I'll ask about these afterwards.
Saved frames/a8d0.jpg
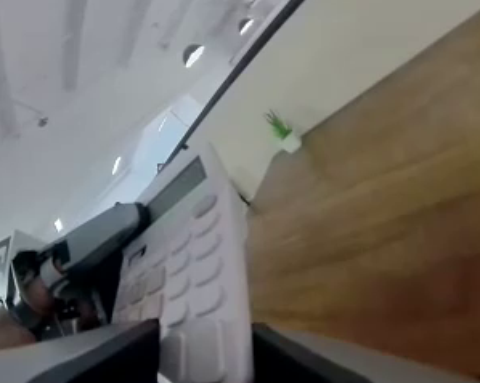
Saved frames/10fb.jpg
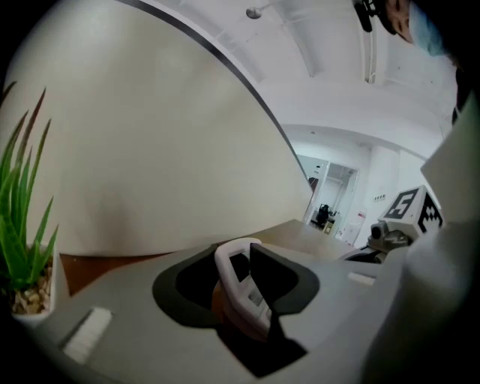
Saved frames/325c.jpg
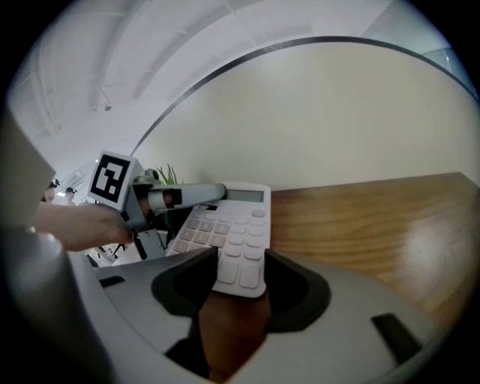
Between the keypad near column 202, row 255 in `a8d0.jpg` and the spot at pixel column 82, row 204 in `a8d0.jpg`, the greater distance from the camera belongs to the spot at pixel column 82, row 204 in `a8d0.jpg`.
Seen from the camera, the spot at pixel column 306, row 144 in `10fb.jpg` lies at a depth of 318 centimeters.
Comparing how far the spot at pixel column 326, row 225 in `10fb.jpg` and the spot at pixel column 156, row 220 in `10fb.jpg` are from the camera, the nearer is the spot at pixel column 156, row 220 in `10fb.jpg`.
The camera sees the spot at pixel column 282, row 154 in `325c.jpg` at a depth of 19 centimeters.
